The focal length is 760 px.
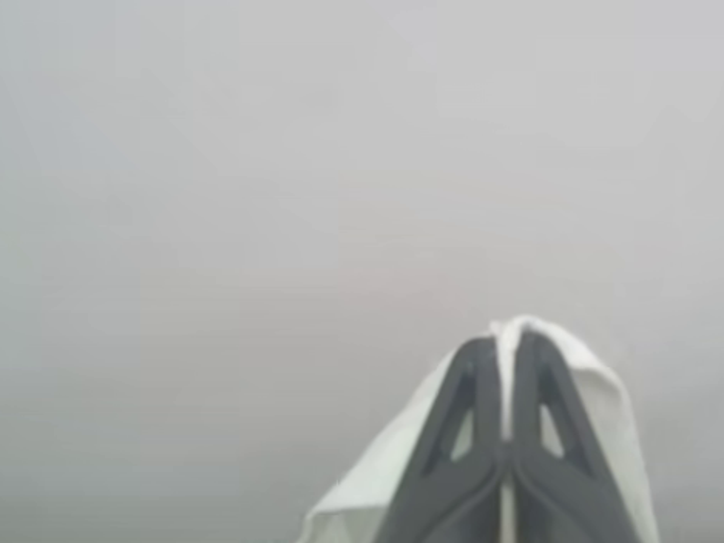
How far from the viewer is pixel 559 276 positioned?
0.546 metres

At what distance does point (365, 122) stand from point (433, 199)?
0.067 m

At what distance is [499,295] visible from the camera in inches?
21.51

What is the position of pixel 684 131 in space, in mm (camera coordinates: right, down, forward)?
(226, -101, 509)

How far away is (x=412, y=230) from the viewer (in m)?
0.523

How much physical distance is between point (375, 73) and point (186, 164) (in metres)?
0.127

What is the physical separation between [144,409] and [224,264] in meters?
0.118

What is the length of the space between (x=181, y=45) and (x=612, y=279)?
327mm

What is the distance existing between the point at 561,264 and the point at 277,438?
0.792 ft

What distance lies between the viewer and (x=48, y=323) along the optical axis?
522mm

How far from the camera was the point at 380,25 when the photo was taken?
0.469 m

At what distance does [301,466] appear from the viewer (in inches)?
22.84

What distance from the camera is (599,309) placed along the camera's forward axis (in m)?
0.560

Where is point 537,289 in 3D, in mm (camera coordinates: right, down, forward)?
(128, 13, 548)

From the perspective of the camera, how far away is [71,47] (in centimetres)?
46.4

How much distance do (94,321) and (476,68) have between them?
0.290m

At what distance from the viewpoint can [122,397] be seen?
0.546 m

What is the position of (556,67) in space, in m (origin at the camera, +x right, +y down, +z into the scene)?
(0.125, -0.134, 0.486)
